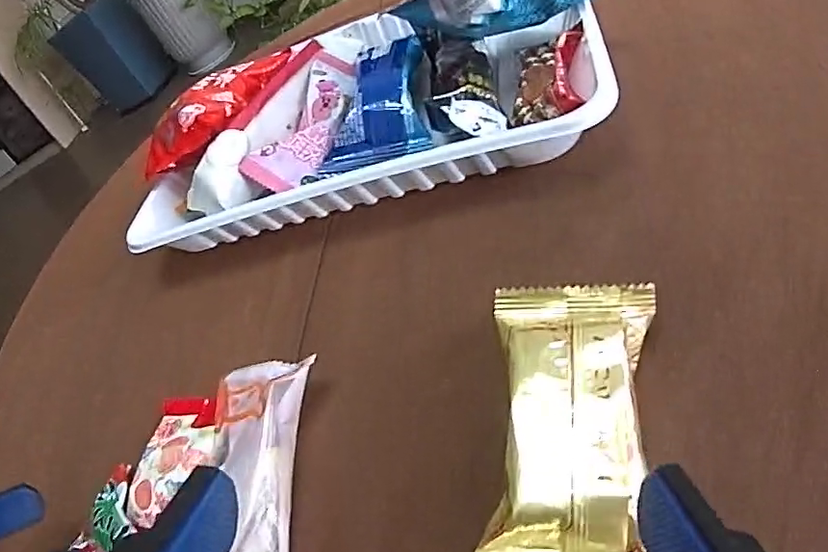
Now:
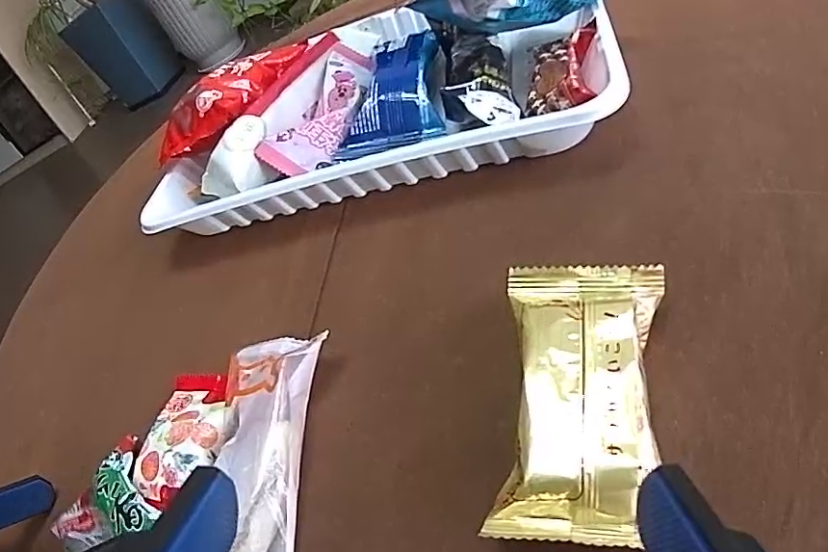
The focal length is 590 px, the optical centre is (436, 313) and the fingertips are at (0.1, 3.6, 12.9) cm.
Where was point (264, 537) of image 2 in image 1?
out of view
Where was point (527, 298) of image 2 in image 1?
[514, 320]
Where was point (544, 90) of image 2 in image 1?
[531, 96]
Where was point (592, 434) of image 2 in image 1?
[582, 463]
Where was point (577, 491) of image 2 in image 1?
[566, 521]
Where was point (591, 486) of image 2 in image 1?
[581, 515]
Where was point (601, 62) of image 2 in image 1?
[588, 66]
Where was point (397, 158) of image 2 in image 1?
[381, 173]
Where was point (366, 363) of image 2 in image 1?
[354, 388]
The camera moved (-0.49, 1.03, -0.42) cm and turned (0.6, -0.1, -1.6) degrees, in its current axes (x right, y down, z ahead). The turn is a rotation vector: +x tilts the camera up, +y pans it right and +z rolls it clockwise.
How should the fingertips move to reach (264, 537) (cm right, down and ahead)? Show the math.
In image 1: out of view, so can't triangulate
Depth ≈ 18.6 cm
Right of the camera ≈ -5.9 cm
Down from the camera ≈ 7.6 cm
From the fingertips = (right, down, depth) − fingertips = (-5.9, 7.6, 18.6) − (0.1, 3.6, 12.9) = (-6.0, 4.0, 5.7) cm
Between the fingers? no
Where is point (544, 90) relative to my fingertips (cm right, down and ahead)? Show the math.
In image 1: (531, 96)
Lens distortion: too large to triangulate
Depth ≈ 27.8 cm
Right of the camera ≈ 5.4 cm
Down from the camera ≈ -11.2 cm
From the fingertips = (right, down, depth) − fingertips = (5.4, -11.2, 27.8) − (0.1, 3.6, 12.9) = (5.3, -14.8, 14.9) cm
Between the fingers? no
